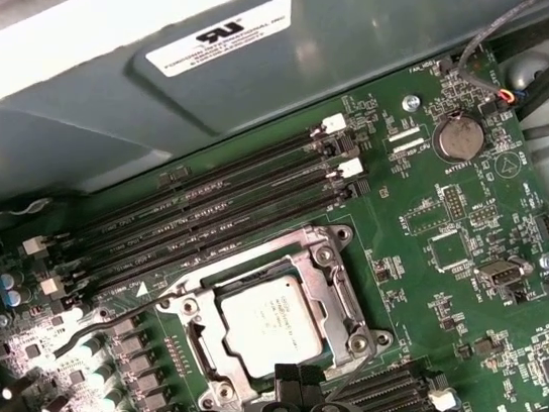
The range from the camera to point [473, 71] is 18.9 cm.
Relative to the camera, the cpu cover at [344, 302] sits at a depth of 18.9 cm.
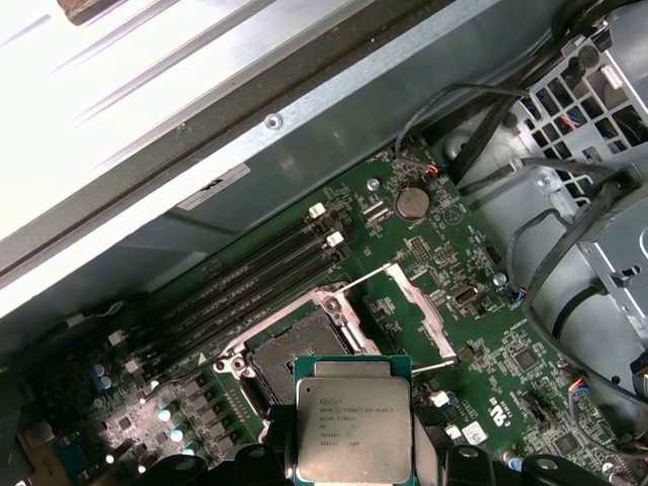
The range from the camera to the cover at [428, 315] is 25.2 cm.
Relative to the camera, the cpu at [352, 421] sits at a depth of 14.0 cm.
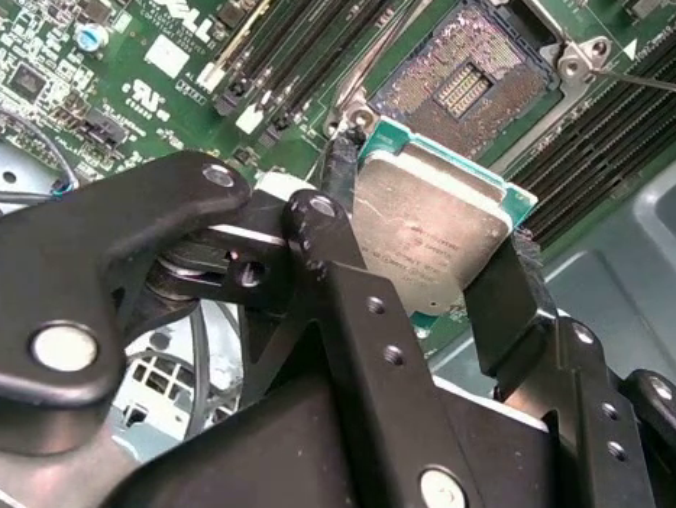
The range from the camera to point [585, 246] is 25.5 cm.
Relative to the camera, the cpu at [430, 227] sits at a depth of 14.2 cm.
